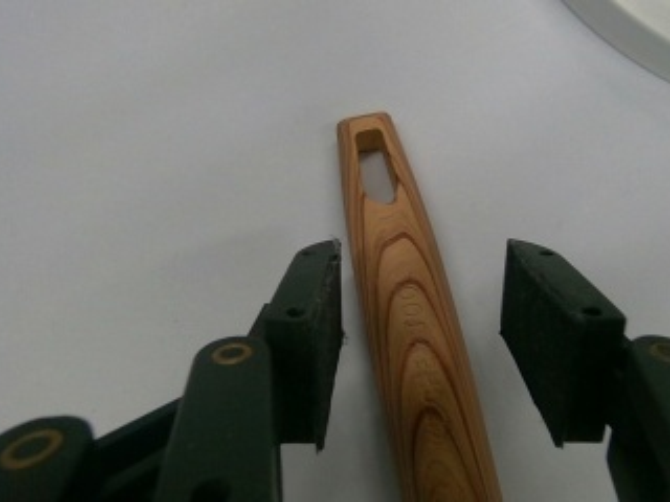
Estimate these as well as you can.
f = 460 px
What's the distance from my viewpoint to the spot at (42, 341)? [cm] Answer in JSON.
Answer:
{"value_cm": 13.1}
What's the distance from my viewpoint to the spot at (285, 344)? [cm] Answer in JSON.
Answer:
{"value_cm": 7.2}
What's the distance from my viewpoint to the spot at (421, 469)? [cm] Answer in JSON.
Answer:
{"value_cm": 9.9}
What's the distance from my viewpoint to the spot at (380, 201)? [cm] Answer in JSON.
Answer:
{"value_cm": 12.6}
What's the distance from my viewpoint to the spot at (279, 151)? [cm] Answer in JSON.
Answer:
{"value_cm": 13.6}
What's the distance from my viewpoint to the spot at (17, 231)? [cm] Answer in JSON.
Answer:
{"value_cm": 14.0}
